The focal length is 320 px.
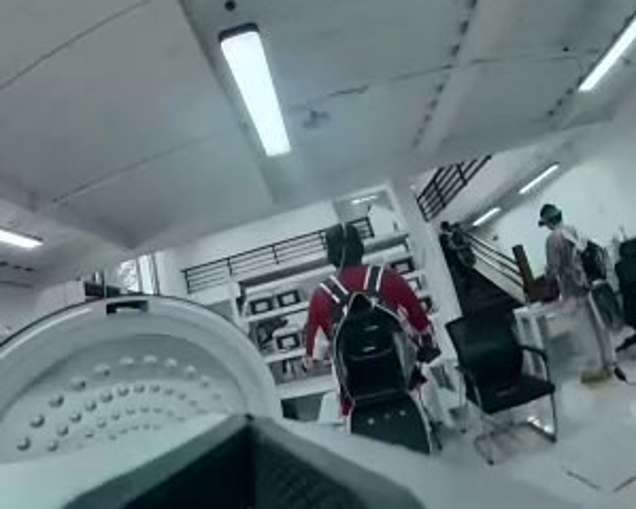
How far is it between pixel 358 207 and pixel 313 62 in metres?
2.787

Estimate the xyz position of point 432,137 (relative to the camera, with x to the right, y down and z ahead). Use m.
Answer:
(1.281, -1.269, 3.435)

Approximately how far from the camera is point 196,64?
1560 millimetres

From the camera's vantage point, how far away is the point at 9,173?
1.794 meters

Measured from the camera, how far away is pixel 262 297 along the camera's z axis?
127.38 inches

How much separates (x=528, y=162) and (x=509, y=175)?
34.2 centimetres

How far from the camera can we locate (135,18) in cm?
126.5

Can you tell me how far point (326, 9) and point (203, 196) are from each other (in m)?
2.278

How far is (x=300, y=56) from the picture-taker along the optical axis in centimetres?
197.2

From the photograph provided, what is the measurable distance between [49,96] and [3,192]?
1106 mm

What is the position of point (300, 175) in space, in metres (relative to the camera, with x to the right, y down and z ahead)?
(-0.181, -0.896, 3.615)

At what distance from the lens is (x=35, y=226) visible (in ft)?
8.563

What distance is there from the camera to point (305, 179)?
3794 mm

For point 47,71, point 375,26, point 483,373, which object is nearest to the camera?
point 47,71

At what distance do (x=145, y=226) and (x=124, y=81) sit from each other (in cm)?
221.8

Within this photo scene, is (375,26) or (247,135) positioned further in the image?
(247,135)

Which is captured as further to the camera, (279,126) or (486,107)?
(486,107)

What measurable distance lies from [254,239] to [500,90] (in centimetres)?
355.4

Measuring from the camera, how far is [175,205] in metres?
3.290

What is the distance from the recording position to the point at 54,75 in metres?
1.319

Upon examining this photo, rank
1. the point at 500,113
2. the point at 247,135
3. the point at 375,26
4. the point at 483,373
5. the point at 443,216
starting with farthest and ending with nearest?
1. the point at 443,216
2. the point at 500,113
3. the point at 247,135
4. the point at 483,373
5. the point at 375,26

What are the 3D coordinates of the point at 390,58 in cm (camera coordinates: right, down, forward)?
(58.5, -146.2, 224.9)
